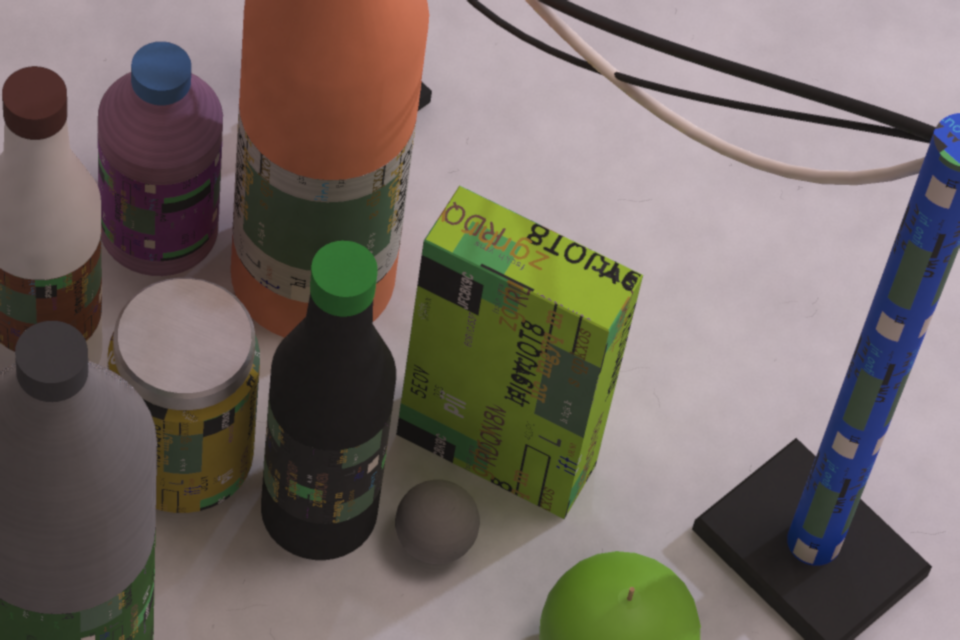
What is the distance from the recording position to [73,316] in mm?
1677

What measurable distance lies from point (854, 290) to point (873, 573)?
17.9 cm

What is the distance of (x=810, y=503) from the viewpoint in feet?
5.461

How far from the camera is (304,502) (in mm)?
1651

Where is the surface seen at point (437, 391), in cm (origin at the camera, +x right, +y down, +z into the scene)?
(-2.1, 3.6, 168.6)

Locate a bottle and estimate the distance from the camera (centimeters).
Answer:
(74, 495), 142.8 centimeters

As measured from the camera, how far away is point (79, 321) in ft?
5.530

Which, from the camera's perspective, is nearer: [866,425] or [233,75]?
[866,425]

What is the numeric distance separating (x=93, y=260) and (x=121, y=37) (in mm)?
240

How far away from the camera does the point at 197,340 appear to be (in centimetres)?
162.3

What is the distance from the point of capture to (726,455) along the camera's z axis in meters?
1.754

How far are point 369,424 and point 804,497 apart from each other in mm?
231

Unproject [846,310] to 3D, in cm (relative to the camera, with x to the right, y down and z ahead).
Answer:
(19.7, -0.5, 180.7)

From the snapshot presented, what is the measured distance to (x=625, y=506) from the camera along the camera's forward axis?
173.3 cm

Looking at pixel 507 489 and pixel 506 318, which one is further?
pixel 507 489

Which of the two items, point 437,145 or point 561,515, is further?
point 437,145

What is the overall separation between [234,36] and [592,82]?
201 millimetres

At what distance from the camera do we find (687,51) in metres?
1.533
